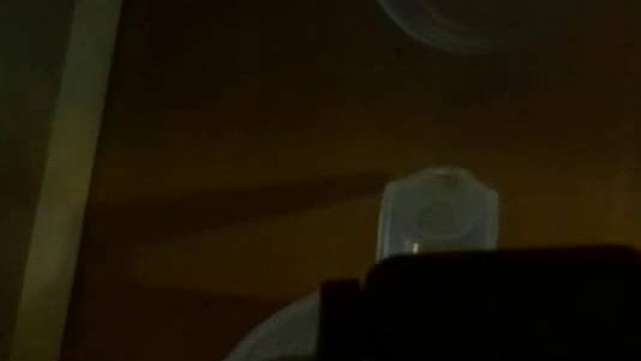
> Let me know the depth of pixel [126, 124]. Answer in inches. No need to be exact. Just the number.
16
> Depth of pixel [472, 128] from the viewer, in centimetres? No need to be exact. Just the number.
38
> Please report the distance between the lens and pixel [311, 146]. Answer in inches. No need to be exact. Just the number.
16
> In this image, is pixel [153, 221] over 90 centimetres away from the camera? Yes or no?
No.
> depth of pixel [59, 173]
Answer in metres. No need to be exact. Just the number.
0.38
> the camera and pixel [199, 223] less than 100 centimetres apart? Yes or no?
Yes.
